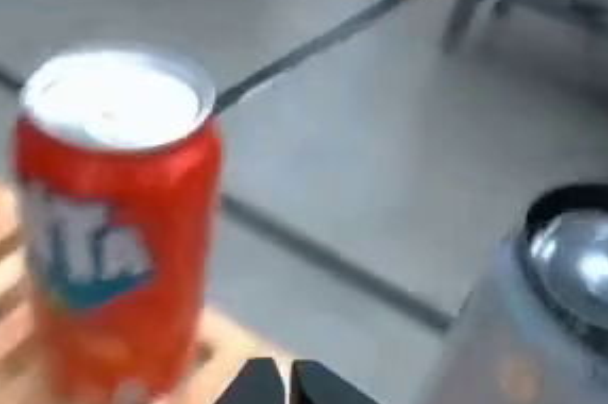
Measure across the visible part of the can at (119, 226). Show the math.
Actual size: about 5.6 cm
Opposite edges: (24, 226), (211, 226)
Apparent size = 211 - 24 = 187 px
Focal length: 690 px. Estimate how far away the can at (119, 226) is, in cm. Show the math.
Distance from the camera = focal length * actual size / apparent size = 690 * 5.6 / 187 = 20.7 cm
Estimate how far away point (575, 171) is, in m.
2.23
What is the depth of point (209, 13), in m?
2.75
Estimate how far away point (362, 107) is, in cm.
238.2
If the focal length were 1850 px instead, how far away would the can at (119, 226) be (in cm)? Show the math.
Distance from the camera = focal length * actual size / apparent size = 1850 * 5.6 / 187 = 55.4 cm
